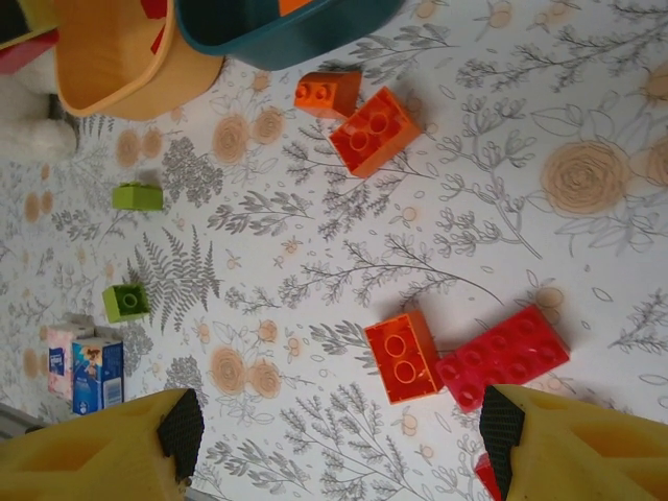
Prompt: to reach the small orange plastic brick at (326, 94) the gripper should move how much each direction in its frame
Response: left by 6 mm / up by 52 mm / forward by 203 mm

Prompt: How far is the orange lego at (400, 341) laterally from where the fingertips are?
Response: right by 37 mm

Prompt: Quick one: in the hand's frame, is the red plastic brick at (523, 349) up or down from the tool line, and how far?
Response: down by 62 mm

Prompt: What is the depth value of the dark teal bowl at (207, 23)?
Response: 288 mm

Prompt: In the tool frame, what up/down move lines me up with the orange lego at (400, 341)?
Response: down by 79 mm

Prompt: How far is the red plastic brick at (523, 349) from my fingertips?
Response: 149 mm

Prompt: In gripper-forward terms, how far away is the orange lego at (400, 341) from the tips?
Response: 126 mm

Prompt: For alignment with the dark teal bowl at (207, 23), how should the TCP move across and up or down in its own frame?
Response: left by 92 mm / up by 96 mm

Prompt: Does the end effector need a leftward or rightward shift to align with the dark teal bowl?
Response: left

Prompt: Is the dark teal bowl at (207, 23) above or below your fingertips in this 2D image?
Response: above

